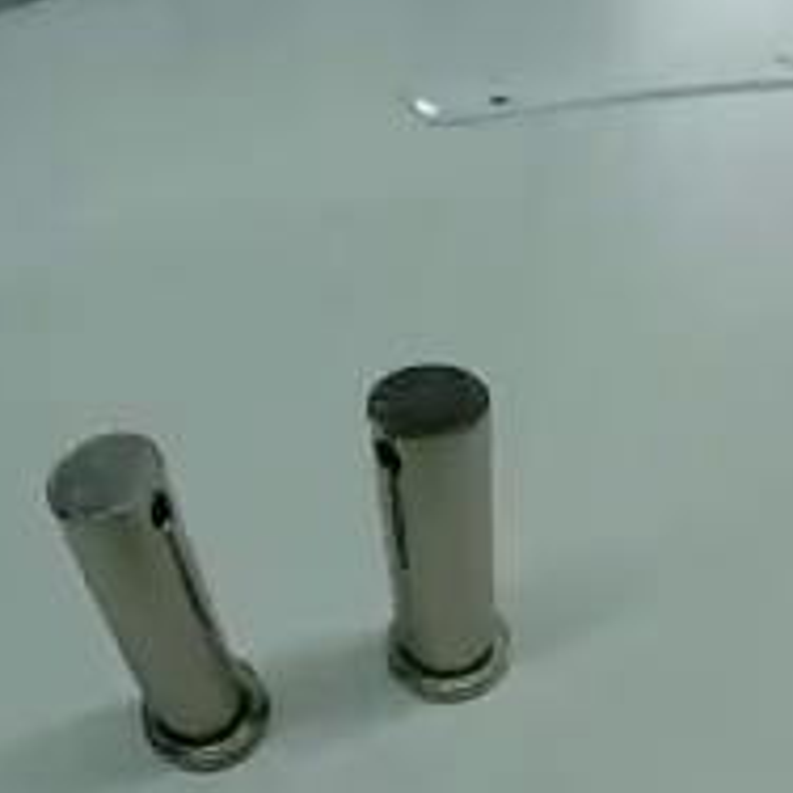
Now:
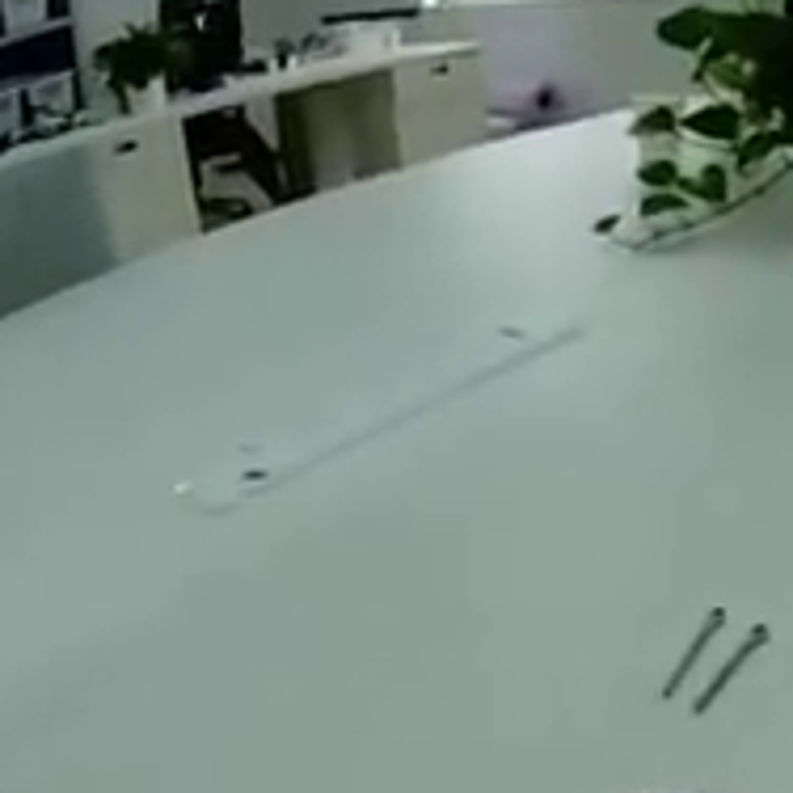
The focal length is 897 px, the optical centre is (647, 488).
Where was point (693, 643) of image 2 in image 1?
out of view
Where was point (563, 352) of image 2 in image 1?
out of view
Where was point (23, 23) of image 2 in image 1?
out of view
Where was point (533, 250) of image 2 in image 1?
out of view
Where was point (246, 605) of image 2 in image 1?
[483, 207]
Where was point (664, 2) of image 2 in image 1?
out of view
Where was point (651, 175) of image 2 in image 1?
out of view
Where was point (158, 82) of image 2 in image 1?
out of view
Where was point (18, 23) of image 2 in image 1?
out of view
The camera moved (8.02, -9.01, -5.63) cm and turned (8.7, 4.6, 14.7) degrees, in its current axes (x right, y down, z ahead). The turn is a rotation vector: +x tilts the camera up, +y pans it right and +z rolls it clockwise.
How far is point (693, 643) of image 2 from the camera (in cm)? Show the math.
Same point in image 1: out of view, so can't triangulate
Depth by eye ≈ 36.4 cm
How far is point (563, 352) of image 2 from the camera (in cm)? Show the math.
Same point in image 1: out of view, so can't triangulate
Depth by eye ≈ 60.5 cm
